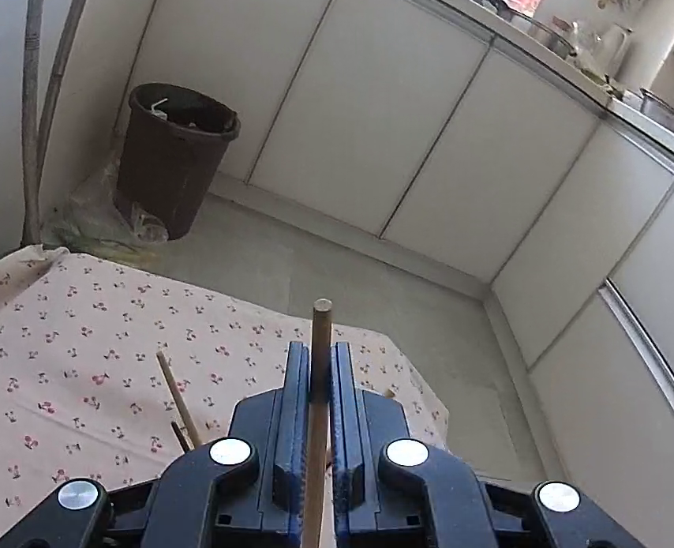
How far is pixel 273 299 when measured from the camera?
3.652 ft

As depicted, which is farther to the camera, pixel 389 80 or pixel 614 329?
pixel 389 80

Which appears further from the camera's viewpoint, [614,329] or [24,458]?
[614,329]

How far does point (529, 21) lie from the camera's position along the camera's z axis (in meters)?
1.20

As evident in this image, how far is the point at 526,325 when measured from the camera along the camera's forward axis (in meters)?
1.26

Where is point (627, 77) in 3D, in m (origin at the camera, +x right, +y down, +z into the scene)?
(1.071, -0.693, 1.446)

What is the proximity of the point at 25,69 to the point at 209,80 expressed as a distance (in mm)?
722

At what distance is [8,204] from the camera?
66.5 cm

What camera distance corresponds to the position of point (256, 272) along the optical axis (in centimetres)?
116.3

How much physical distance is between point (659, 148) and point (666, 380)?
0.54 metres

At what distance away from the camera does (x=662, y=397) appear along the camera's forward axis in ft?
2.49

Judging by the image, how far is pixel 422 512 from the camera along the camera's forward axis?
0.228ft

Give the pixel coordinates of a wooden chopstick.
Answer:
[315,448]

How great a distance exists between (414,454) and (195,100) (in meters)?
1.15

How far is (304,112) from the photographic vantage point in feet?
3.84

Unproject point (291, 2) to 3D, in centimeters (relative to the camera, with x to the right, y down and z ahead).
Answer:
(-10.3, -63.0, 100.8)

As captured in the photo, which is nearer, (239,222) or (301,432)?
(301,432)

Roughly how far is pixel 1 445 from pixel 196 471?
0.39 m
